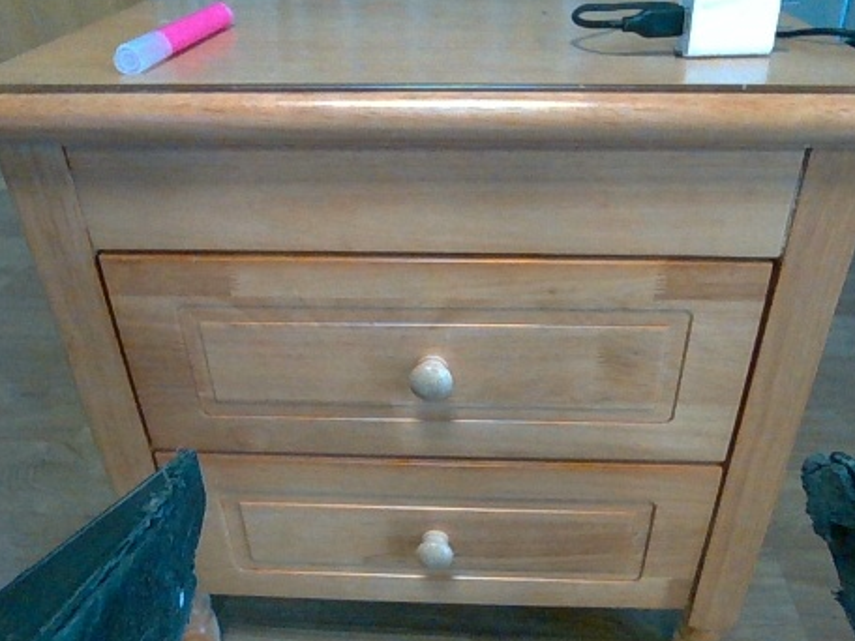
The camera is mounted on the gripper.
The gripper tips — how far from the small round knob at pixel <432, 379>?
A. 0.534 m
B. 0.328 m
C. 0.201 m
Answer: B
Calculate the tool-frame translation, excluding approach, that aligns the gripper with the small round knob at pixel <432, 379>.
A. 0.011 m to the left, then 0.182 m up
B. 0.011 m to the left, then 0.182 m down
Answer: B
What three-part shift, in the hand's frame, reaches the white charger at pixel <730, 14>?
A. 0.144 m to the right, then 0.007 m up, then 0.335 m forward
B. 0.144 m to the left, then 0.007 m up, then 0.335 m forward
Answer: A
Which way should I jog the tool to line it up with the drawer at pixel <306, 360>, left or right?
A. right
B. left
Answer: B
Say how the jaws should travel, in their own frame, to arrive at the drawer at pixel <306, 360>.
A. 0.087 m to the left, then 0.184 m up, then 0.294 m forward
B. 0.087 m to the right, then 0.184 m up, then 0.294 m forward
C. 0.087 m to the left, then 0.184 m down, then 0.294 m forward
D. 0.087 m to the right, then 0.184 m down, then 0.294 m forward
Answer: C
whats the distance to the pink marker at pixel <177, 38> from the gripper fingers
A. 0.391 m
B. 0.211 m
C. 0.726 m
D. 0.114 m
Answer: A
